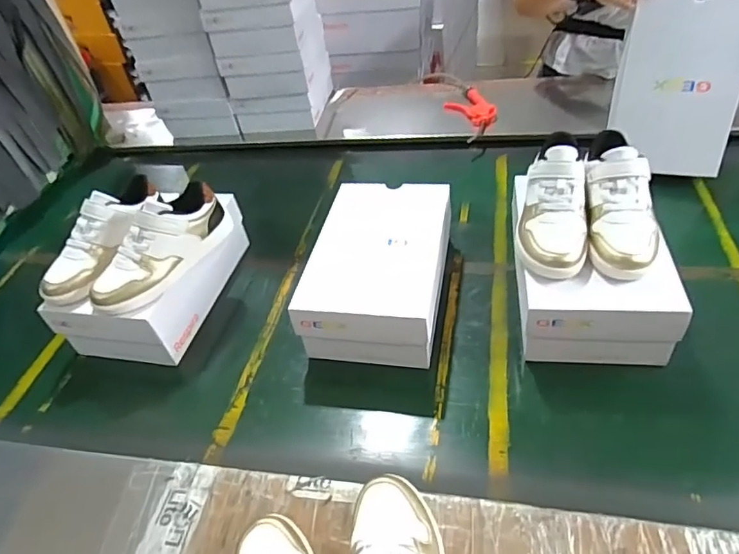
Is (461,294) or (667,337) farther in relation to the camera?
(461,294)

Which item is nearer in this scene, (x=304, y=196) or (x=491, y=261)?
(x=491, y=261)

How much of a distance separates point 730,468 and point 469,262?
0.45 m

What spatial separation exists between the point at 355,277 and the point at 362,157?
52.4cm

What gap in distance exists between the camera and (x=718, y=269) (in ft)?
2.62

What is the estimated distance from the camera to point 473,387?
68.9cm

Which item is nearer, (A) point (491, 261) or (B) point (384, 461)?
(B) point (384, 461)

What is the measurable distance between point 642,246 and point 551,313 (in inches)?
5.76

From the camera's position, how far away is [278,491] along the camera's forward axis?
0.59 metres

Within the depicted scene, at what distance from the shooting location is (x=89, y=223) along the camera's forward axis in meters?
0.76

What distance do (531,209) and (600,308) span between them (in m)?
0.17

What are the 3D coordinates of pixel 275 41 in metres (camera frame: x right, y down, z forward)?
(-0.202, -0.508, 1.107)

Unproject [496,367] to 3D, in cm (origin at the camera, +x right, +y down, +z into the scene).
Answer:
(17.6, 12.6, 71.0)

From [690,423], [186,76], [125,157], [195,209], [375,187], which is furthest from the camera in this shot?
[125,157]

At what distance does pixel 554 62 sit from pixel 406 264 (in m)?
0.95

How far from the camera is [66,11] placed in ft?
7.14

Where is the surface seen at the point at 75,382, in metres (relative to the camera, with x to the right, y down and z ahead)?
(-0.454, 0.163, 0.797)

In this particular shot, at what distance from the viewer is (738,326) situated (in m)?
0.73

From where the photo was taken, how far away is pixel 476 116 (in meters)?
1.18

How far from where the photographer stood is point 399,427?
25.86 inches

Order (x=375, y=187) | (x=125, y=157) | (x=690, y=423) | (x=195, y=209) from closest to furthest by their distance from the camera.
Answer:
1. (x=690, y=423)
2. (x=195, y=209)
3. (x=375, y=187)
4. (x=125, y=157)

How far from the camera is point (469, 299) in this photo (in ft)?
2.67

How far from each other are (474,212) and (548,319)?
0.38 m
